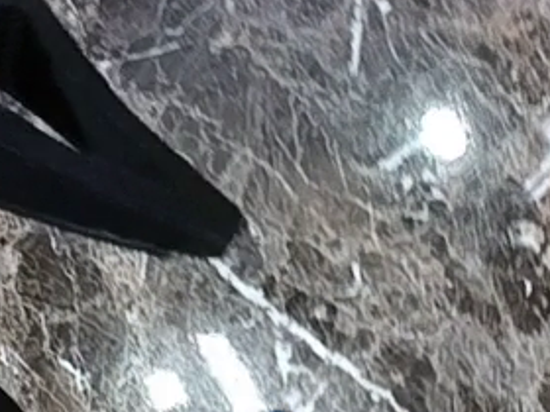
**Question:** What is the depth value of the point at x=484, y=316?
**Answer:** 28.4 cm.

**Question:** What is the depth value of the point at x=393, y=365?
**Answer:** 29.8 cm.

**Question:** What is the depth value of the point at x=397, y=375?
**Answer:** 29.6 cm.

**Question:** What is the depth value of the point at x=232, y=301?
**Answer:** 34.5 cm.

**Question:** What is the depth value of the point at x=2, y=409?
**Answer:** 15.8 cm.

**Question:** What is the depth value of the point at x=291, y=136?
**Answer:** 35.2 cm.

